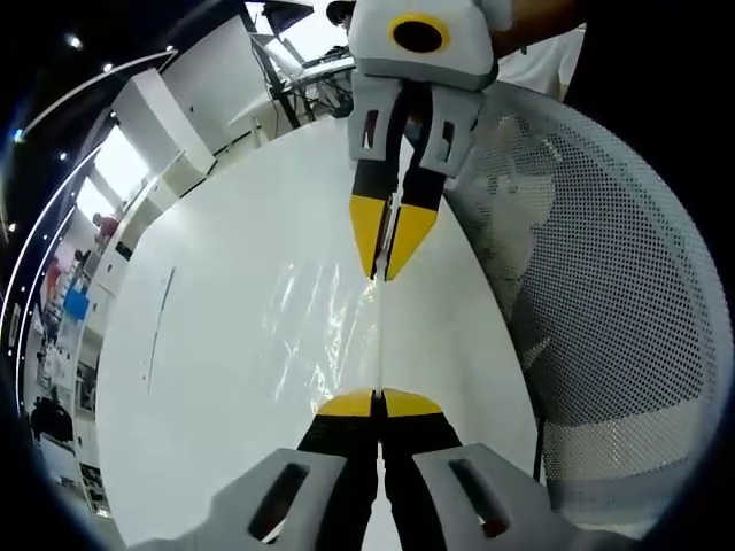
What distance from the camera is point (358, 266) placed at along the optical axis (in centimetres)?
28.3

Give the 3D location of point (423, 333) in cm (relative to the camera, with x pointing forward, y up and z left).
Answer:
(22.1, -5.5, -4.7)

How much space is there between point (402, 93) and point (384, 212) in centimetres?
8.0

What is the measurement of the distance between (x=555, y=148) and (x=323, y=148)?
18.67 inches

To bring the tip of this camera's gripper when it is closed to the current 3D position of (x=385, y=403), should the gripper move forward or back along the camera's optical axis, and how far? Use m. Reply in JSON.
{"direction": "back", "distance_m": 0.032}

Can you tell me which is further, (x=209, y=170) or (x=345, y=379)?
(x=209, y=170)

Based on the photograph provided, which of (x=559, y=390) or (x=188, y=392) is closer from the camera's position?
(x=559, y=390)

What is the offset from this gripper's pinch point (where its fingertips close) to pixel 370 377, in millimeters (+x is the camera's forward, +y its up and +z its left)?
(87, -44, 0)

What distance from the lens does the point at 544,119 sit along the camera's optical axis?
0.150 meters

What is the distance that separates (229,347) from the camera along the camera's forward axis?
27.4 cm

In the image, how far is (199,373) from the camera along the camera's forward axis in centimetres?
26.3

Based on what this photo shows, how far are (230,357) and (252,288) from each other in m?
0.103

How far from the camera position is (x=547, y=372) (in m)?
0.176

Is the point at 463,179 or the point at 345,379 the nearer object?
the point at 345,379

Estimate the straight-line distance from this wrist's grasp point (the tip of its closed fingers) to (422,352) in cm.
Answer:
10.1

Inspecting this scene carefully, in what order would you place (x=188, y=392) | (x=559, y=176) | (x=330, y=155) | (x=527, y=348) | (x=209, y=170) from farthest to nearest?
(x=209, y=170) > (x=330, y=155) > (x=188, y=392) > (x=527, y=348) > (x=559, y=176)

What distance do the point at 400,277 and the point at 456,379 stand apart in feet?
0.398

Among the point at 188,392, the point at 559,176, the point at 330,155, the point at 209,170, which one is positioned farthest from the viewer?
the point at 209,170

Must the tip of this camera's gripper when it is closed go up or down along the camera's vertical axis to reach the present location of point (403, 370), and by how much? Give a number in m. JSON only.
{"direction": "down", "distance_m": 0.036}

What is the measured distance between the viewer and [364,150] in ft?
0.452

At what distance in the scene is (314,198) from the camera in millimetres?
388

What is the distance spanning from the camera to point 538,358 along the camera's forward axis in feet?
0.620

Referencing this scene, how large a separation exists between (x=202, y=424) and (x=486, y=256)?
42.3cm

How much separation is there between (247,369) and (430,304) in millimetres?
224

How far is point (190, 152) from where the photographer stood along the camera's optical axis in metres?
2.608

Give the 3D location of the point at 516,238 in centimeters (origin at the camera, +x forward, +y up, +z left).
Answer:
(21.8, 3.8, -14.8)

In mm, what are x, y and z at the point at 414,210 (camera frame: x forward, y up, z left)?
(145, 40, -25)
